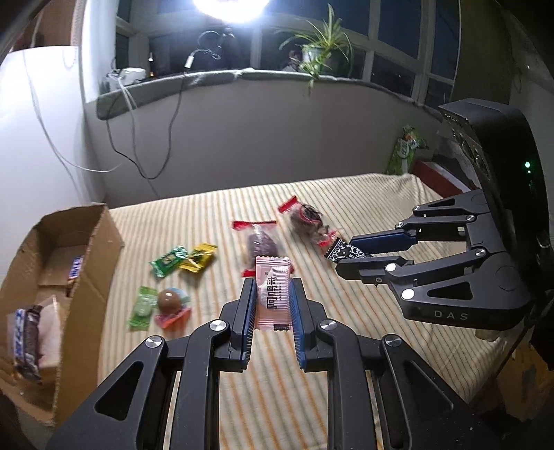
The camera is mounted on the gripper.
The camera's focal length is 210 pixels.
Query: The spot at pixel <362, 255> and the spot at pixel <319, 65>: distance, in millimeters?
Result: 561 millimeters
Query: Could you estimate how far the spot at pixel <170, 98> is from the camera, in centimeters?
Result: 45.1 centimeters
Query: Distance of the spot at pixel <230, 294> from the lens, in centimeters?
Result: 20.5 centimeters
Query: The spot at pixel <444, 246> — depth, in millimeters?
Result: 266 millimeters
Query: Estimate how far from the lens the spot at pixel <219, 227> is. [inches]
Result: 10.8 inches
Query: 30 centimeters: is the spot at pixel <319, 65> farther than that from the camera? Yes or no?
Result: Yes
